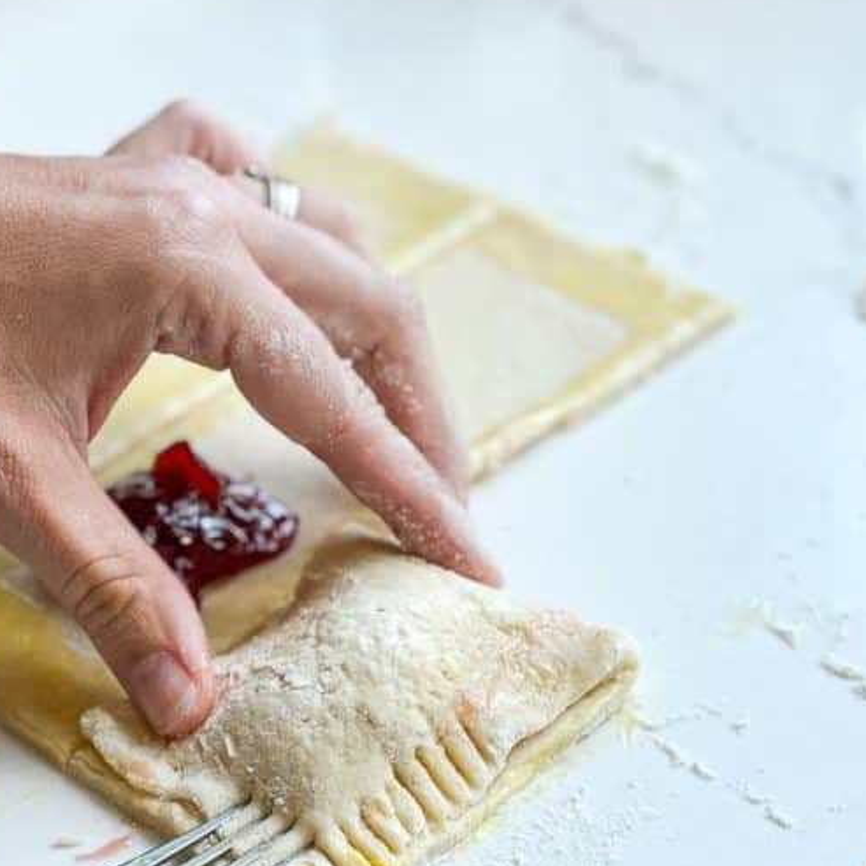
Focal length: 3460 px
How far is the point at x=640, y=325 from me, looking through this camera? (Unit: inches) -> 32.8
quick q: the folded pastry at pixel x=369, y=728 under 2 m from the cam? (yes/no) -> Yes.
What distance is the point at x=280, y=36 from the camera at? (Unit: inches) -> 38.6
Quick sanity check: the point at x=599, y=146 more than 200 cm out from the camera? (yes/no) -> No.
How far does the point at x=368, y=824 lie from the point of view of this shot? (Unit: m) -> 0.695
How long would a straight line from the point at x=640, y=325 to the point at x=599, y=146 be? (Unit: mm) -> 98
